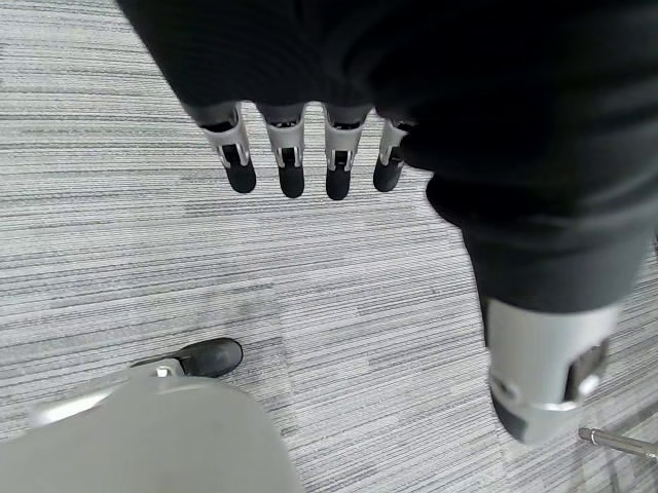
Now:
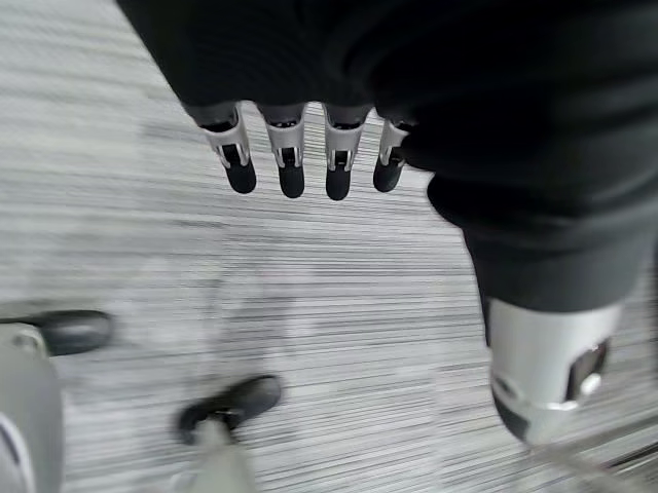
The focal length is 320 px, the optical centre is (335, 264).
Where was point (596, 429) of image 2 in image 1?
[642, 404]
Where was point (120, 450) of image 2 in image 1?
out of view
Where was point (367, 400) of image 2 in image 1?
[432, 420]
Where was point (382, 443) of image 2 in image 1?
[454, 458]
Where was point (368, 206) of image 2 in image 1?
[399, 238]
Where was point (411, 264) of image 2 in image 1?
[447, 283]
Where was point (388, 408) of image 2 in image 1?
[452, 424]
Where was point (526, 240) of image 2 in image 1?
on the gripper
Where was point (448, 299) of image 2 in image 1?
hidden
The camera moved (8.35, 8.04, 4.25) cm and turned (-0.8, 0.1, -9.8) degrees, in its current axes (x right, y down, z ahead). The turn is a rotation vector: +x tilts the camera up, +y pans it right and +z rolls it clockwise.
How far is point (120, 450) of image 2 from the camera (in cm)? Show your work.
In image 1: out of view, so can't triangulate
Depth by eye ≈ 48.9 cm
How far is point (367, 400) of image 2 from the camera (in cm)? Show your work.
In image 1: (432, 420)
Lens distortion: small
With the camera's turn undone = (432, 420) rotated by (0.8, -0.1, 9.8) degrees = (403, 428)
Shift in x = 403 − 367 = 36 px
Pixels from centre = 403 − 335 = 68 px
Depth = (focal length × move right − pixels from centre × move ahead) ÷ shift = (320 × 8.35 − 68 × 4.25) ÷ 36 = (2672 − 289) ÷ 36 = 2383 ÷ 36 = 66.2 cm
